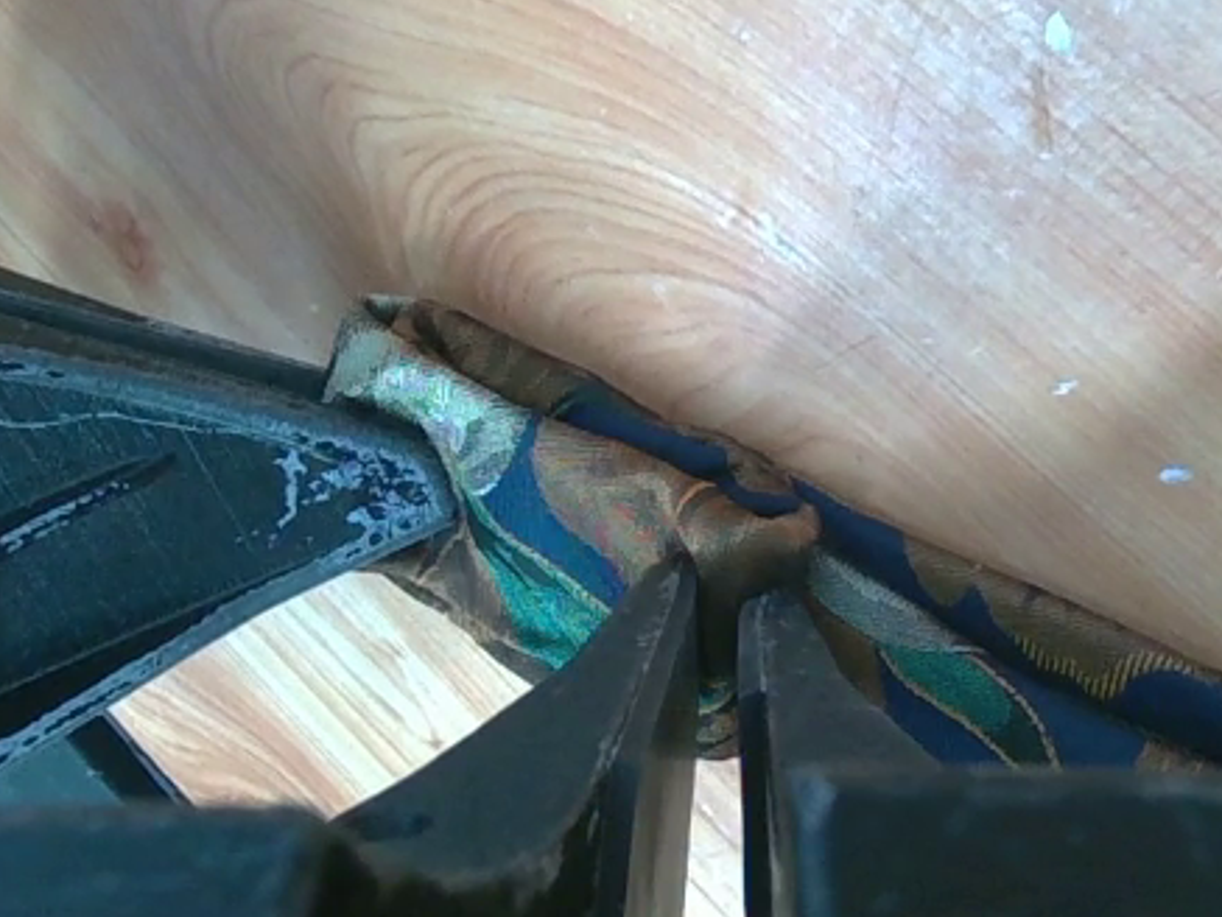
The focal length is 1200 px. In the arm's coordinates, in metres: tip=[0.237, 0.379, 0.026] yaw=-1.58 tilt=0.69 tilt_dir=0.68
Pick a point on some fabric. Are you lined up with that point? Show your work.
Fabric: pixel (1022, 683)
Where the gripper would land if it went straight down: (770, 555)
Error right in the picture ≈ 0.037 m
Error up in the picture ≈ -0.005 m
Picture right, in the arm's axes = (cos(yaw), sin(yaw)) = (cos(-1.58), sin(-1.58)) = (-0.009, -1.000)
Picture up, in the arm's axes = (-sin(yaw), cos(yaw)) = (1.000, -0.009)
Move = error right × picture right + error up × picture up = 0.037 × (-0.009, -1.000) + (-0.005) × (1.000, -0.009) = (-0.005, -0.037) m
Goal = tip + move = (0.237, 0.379) + (-0.005, -0.037) = (0.232, 0.342) m
Distance to move = √((-0.005)² + (-0.037)²) = 0.037 m
Lined up (within 0.02 m)? 0.037 ≥ 0.02, so no
